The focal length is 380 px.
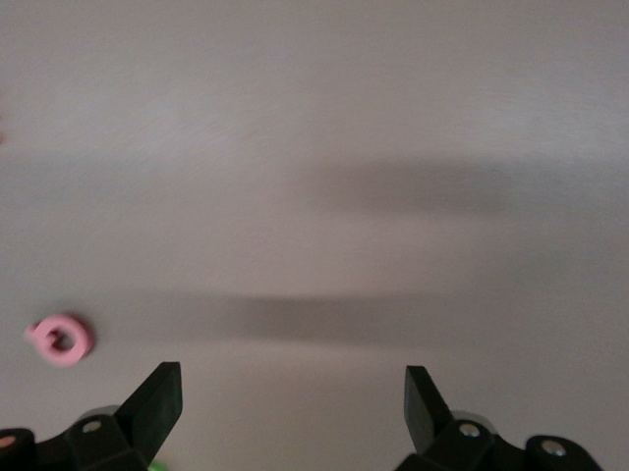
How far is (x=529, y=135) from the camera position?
21.6 cm

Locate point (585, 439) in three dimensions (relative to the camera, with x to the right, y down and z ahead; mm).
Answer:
(183, 136, 258)

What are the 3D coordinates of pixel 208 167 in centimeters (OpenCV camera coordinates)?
(-6.3, -4.2, 22.2)

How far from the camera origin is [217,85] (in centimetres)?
21.2

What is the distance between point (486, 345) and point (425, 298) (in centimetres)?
5.3

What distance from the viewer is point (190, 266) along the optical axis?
9.26 inches

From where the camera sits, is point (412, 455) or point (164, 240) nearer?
point (412, 455)

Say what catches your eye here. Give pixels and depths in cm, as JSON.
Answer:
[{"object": "pink letter", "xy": [59, 339], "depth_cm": 24.7}]

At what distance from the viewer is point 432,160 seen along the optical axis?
0.219 metres

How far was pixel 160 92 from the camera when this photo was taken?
0.700ft

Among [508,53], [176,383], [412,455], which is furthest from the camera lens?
[508,53]

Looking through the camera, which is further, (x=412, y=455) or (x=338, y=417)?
(x=338, y=417)

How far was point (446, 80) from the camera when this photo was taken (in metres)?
0.210

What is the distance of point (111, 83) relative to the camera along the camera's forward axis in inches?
8.37

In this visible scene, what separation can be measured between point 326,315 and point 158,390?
125 mm

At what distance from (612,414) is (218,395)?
0.868ft

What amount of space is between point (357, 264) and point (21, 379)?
238 mm

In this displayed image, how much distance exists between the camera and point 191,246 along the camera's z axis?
23.2 centimetres
